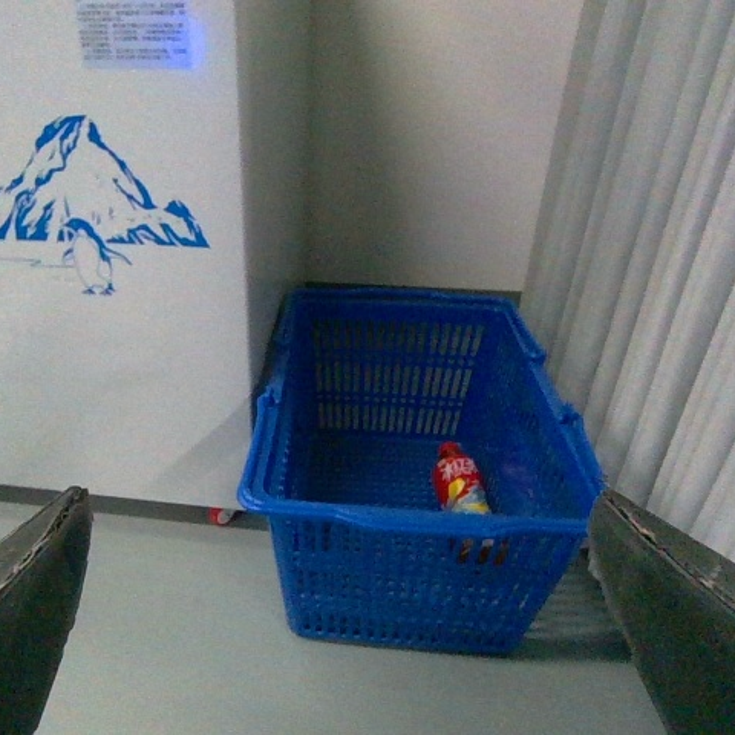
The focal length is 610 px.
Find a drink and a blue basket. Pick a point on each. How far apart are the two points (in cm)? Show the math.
Drink: pixel (457, 480), depth ≈ 80.4 cm
Blue basket: pixel (408, 573), depth ≈ 61.2 cm
Gap across the image ≈ 12.0 cm
Depth gap = 80.4 - 61.2 = 19.2 cm
Straight-line distance = √(gap across the image² + depth gap²) = √(12.0² + 19.2²) = 22.6 cm
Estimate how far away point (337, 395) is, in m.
0.951
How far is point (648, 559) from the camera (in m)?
0.086
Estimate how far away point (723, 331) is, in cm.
51.1
